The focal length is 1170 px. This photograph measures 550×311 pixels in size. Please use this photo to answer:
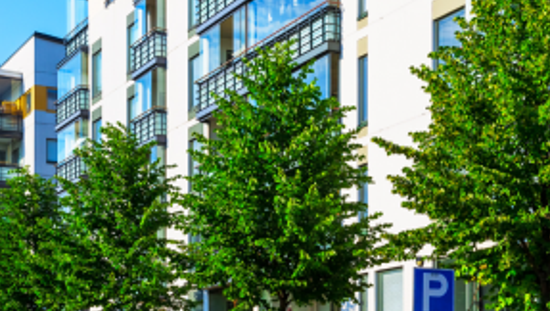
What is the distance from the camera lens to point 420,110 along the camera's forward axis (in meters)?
28.5

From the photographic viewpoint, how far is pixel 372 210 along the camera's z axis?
101ft

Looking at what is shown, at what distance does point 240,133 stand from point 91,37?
34471 millimetres

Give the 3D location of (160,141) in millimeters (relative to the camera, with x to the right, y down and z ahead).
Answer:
(-4453, -555, 45602)

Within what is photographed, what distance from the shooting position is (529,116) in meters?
15.7

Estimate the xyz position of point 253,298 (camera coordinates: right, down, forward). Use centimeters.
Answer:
(-42, 285, 2329)

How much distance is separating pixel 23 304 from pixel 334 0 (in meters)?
13.5

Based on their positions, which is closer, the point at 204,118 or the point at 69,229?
the point at 69,229

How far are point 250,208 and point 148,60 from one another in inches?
995

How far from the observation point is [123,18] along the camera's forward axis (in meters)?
51.9

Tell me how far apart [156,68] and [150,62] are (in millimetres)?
454

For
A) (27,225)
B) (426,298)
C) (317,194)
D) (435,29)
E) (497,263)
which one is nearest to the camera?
(426,298)

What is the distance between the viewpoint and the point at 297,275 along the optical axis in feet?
74.3

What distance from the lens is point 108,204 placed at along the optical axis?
30.2 m

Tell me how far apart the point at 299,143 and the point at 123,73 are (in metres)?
29.8

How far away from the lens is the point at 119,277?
29.9 metres

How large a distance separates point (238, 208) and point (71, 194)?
933 centimetres

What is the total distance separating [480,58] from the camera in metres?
16.5

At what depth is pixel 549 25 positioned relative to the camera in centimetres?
1601

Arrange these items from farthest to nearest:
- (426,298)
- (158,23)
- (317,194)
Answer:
(158,23) → (317,194) → (426,298)

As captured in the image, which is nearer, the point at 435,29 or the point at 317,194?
the point at 317,194

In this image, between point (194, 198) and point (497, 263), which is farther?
point (194, 198)

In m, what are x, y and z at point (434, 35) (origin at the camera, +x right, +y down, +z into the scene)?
(3.90, -2.94, 28.51)
